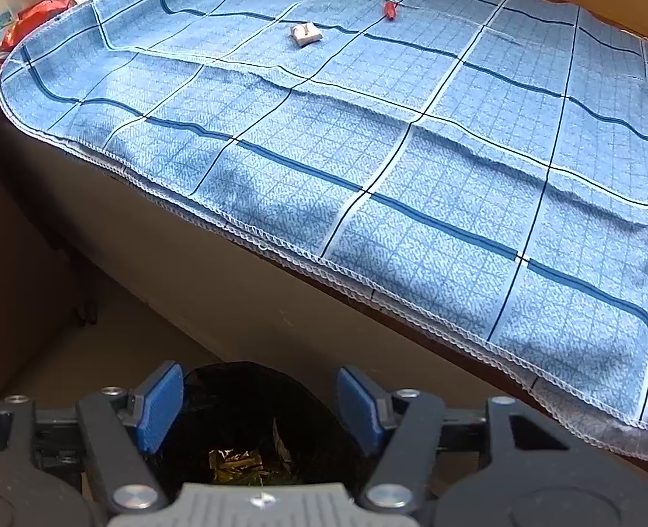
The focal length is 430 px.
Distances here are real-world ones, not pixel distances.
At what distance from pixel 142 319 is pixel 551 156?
91.8 cm

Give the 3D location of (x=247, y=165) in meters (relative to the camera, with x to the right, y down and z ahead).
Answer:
(-0.052, -0.069, 0.294)

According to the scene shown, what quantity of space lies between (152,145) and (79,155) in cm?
7.9

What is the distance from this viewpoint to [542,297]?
0.23 metres

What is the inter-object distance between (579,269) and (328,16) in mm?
380

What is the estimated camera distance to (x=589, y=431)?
19.3cm

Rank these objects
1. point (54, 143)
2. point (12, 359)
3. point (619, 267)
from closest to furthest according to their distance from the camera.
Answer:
point (619, 267) < point (54, 143) < point (12, 359)

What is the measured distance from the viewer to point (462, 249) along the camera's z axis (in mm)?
249

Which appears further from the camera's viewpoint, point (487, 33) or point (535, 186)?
point (487, 33)

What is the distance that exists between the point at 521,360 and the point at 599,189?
156mm

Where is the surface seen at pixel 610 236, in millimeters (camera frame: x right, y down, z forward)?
(194, -18, 246)

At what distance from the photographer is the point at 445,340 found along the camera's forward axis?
23.0 centimetres

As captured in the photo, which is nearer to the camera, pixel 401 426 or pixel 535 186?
pixel 401 426

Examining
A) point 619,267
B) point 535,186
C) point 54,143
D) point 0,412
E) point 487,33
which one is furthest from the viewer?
point 487,33

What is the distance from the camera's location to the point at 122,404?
0.09m

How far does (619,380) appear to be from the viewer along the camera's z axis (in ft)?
0.63

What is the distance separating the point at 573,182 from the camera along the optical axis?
277 millimetres

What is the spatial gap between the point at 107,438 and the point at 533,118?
0.37 m

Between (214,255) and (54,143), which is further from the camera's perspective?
(214,255)

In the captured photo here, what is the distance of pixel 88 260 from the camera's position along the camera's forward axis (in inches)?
38.73

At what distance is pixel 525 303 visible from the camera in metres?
0.22

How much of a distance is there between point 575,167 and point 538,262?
0.10 metres

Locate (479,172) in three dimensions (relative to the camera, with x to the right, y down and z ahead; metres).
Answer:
(0.110, -0.062, 0.286)
